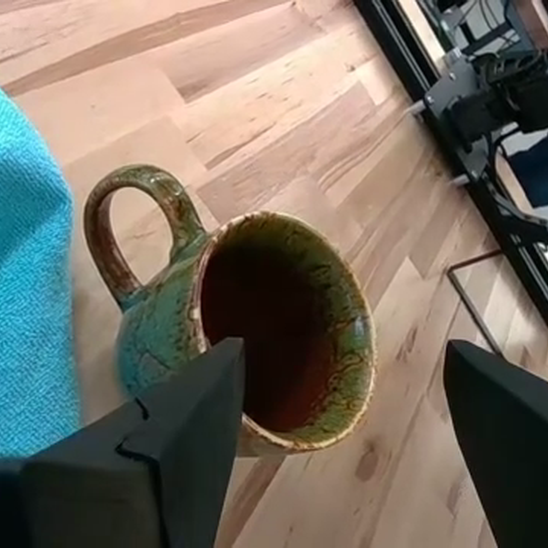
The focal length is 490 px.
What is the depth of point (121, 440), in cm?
6.3
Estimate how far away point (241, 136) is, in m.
0.383
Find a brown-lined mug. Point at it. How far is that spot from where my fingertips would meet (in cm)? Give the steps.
Where the fingertips would meet: at (355, 364), depth ≈ 11.0 cm
Brown-lined mug: at (256, 282), depth ≈ 25.8 cm
Forward = object depth - fingertip depth = 25.8 - 11.0 = 14.8 cm
Right of the fingertips ≈ -3.8 cm
Down from the fingertips ≈ -1.7 cm
Total distance = √(forward² + right² + down²) = √(14.8² + (-3.8)² + (-1.7)²) = 15.4 cm
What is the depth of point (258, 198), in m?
0.376
